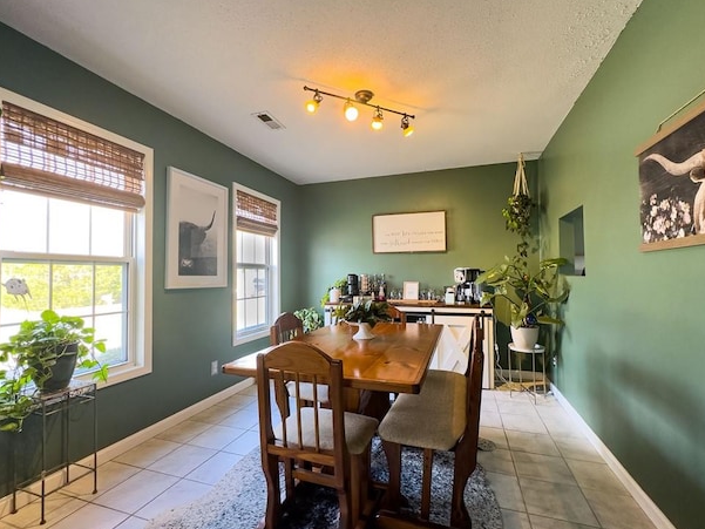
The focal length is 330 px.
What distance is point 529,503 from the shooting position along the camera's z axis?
1768 mm

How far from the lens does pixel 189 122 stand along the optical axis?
2.91 meters

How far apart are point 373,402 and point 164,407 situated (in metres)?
1.72

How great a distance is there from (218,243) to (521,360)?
362 cm

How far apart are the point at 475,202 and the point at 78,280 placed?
157 inches

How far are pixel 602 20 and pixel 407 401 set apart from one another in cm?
231

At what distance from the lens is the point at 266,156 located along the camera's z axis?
148 inches

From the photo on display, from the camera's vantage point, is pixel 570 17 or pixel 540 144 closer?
pixel 570 17

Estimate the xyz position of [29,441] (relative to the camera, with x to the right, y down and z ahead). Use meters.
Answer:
(-1.79, 0.98, 1.82)

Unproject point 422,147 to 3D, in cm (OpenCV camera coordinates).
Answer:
(75, -125, 351)

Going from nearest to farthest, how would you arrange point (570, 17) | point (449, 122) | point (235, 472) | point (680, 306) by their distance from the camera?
point (680, 306), point (570, 17), point (235, 472), point (449, 122)

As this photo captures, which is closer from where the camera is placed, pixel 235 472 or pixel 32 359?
pixel 32 359

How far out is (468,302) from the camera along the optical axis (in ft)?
12.5

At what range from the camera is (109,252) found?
2358 millimetres

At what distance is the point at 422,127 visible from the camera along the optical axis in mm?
3022

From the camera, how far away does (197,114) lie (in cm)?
276

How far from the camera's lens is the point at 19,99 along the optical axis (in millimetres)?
1805

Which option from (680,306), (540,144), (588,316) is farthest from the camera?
(540,144)

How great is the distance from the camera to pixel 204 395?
3068 millimetres

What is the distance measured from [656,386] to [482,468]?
107 cm

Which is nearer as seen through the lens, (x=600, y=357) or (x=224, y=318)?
(x=600, y=357)

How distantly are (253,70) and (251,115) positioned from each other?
654 mm

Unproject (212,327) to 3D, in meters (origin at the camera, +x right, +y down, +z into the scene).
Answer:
(-1.35, 0.61, 3.19)
